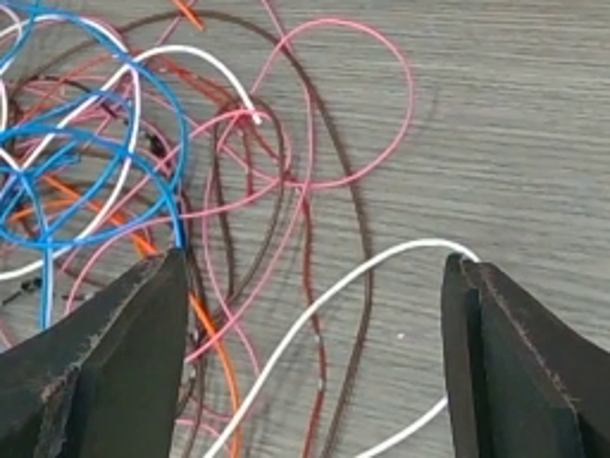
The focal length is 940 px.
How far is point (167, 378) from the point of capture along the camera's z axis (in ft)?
0.448

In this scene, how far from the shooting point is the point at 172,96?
1.131 ft

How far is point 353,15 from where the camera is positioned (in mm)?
333

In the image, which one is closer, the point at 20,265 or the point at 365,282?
the point at 365,282

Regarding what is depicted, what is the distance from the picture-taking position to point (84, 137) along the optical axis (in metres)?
0.353

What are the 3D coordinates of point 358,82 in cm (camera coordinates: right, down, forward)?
(1.9, -5.2, 32.5)

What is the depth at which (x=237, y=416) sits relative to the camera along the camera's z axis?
293mm

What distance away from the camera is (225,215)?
0.331 metres

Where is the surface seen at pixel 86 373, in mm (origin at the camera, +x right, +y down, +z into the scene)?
(-22, 15, 97)

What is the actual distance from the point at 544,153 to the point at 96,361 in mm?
219

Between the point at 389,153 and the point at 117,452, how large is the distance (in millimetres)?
218

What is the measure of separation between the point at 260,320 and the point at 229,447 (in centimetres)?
4.2

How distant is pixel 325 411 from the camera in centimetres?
29.9

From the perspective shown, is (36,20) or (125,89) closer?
(125,89)

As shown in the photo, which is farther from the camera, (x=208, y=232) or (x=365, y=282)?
(x=208, y=232)

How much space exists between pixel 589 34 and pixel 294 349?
14.1 cm

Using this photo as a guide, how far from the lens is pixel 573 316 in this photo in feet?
0.909
